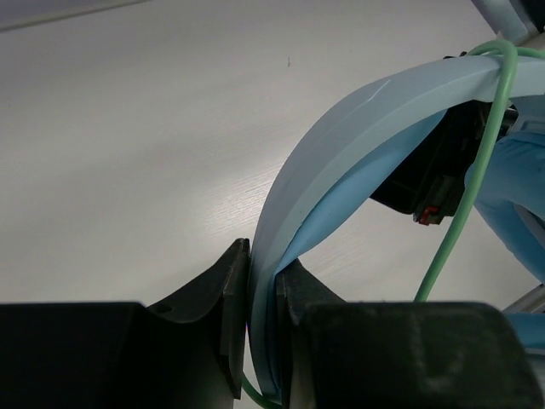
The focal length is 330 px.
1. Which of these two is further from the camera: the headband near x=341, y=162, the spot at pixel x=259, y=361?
the spot at pixel x=259, y=361
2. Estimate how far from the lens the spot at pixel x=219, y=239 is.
0.455 metres
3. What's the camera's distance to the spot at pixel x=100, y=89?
0.487 metres
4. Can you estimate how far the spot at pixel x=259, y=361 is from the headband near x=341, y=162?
0.075 metres
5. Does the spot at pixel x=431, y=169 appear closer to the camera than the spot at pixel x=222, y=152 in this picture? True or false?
true
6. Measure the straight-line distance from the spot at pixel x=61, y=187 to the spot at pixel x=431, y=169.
0.442 metres
